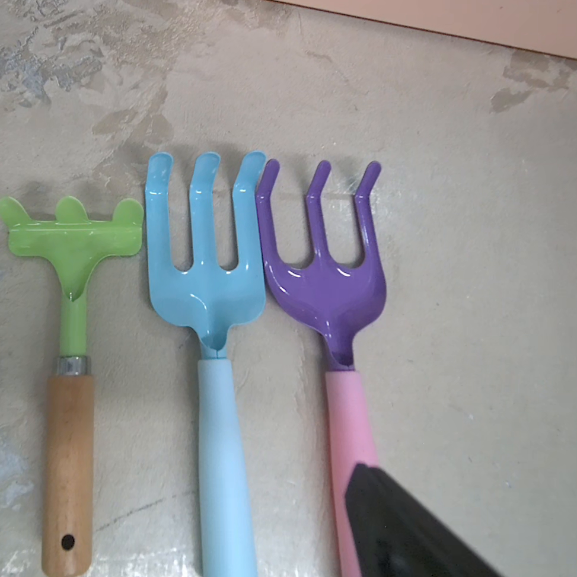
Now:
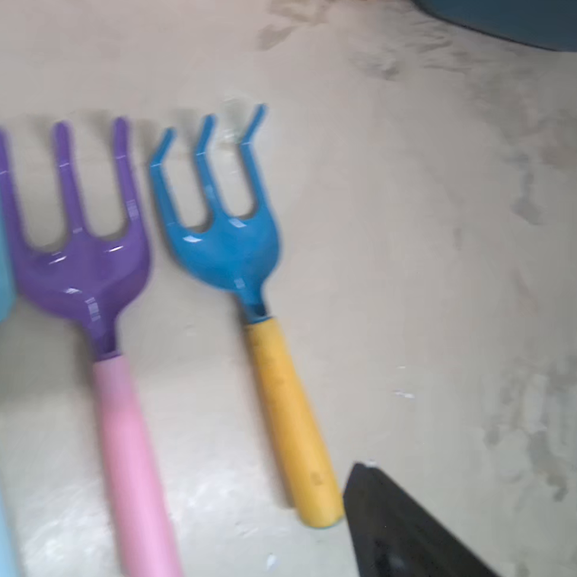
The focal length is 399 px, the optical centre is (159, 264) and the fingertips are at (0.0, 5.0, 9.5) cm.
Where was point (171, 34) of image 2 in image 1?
[407, 94]
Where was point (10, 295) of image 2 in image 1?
[265, 298]
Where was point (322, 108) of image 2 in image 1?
[558, 171]
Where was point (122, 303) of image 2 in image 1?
[355, 324]
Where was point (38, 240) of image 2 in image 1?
[285, 257]
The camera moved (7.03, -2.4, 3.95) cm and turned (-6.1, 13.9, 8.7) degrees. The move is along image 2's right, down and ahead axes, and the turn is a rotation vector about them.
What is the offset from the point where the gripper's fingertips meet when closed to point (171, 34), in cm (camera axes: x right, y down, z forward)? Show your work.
Same point in image 1: (407, 94)
Lens distortion: small
With the camera's turn undone = (407, 94) rotated by (6.1, -13.9, -8.7) degrees = (269, 35)
Disparity in x = 269 - 171 = 98 px
Pixels from centre = 269 - 159 = 110 px
Depth = (focal length · move right - pixels from centre · move ahead) / disparity = (399 · 7.03 - 110 · 3.95) / 98 = (2804.97 - 434.5) / 98 = 2370.47 / 98 = 24.2 cm
Right of the camera ≈ 0.7 cm
Down from the camera ≈ -13.0 cm
Offset = (right, down, depth) - fingertips = (0.7, -13.0, 24.2) - (0.0, 5.0, 9.5) = (0.7, -18.0, 14.7) cm
If I closed now, would that point be between the fingertips? no
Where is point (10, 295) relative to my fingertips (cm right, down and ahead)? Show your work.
Same point in image 1: (265, 298)
Lens distortion: small
With the camera's turn undone = (265, 298) rotated by (6.1, -13.9, -8.7) degrees = (167, 246)
Disparity in x = 167 - 10 = 157 px
Pixels from centre = 167 - 159 = 8 px
Depth = (focal length · move right - pixels from centre · move ahead) / disparity = (399 · 7.03 - 8 · 3.95) / 157 = (2804.97 - 31.6) / 157 = 2773.37 / 157 = 17.7 cm
Right of the camera = (x - centre x) · depth / focal length = (10 - 159) · 17.7 / 399 = -6.6 cm
Down from the camera = (y - centre y) · depth / focal length = (295 - 264) · 17.7 / 399 = 1.4 cm
Offset = (right, down, depth) - fingertips = (-6.6, 1.4, 17.7) - (0.0, 5.0, 9.5) = (-6.6, -3.6, 8.2) cm
If I closed now, would that point be between the fingertips? no
